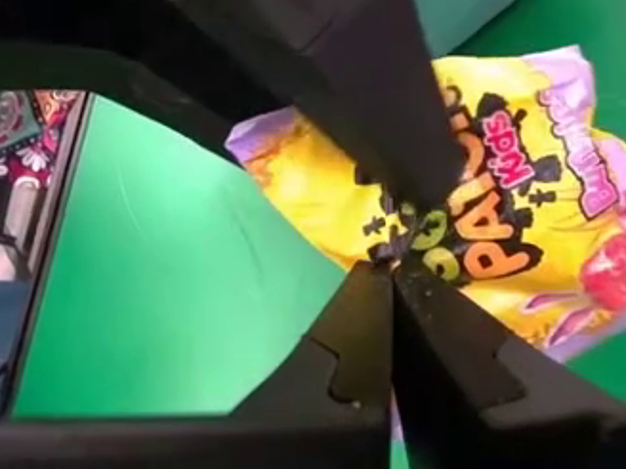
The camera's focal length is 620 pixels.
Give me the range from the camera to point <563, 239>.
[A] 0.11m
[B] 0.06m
A
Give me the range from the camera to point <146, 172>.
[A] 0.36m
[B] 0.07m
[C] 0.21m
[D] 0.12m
A
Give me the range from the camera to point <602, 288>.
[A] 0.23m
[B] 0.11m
B
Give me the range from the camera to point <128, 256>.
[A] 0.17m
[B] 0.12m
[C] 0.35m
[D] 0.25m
C
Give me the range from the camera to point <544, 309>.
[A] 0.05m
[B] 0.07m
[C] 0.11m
C
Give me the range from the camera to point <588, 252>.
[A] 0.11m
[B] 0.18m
A
